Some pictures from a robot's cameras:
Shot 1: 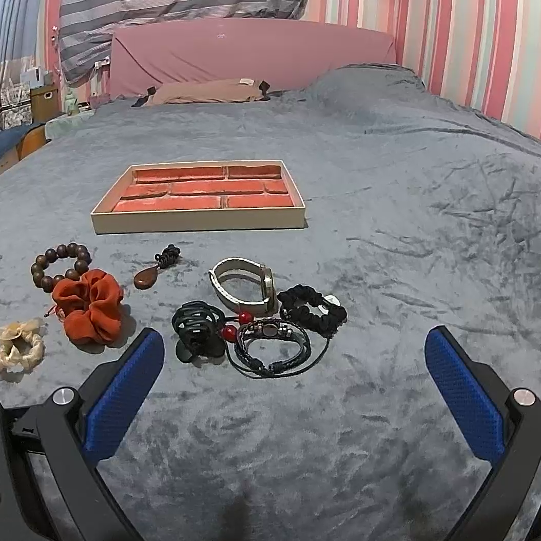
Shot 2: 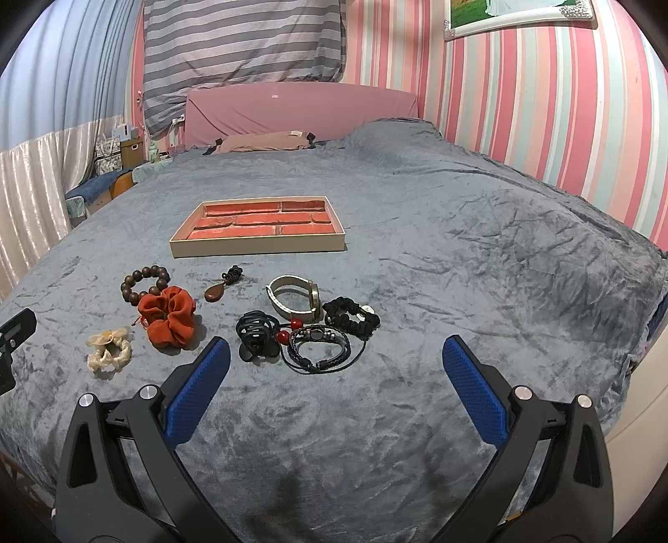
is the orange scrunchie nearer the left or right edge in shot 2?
Left.
